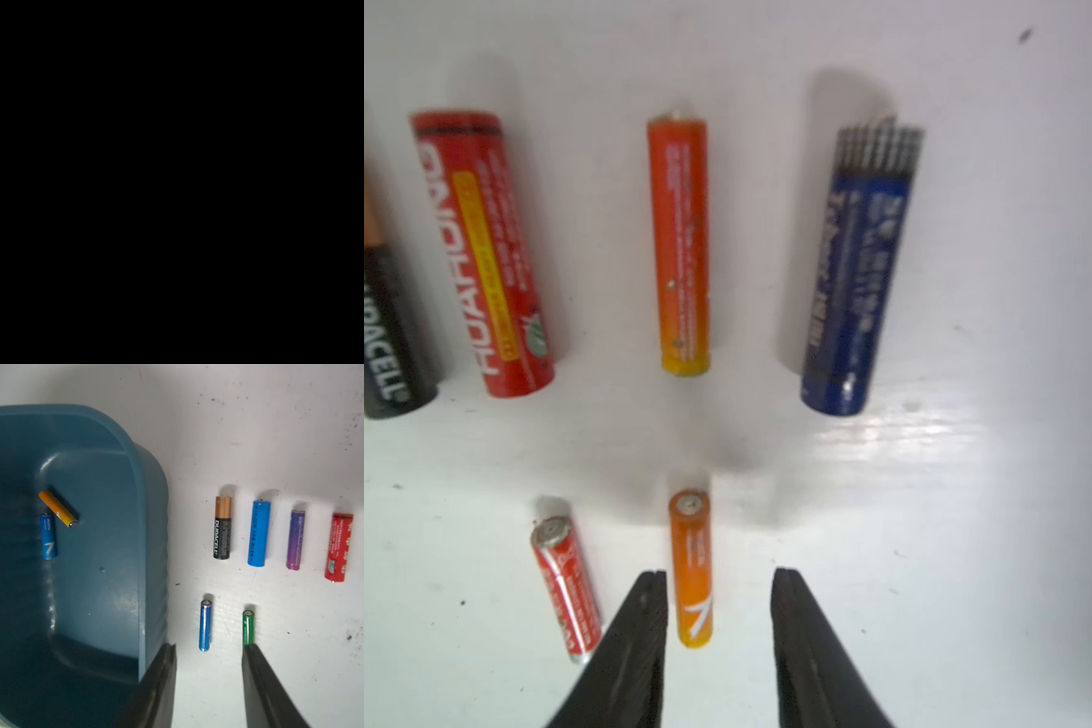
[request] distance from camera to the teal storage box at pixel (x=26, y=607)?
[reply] 225 millimeters from the camera.
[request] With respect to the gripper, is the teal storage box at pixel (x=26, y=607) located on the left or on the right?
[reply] Left, I think.
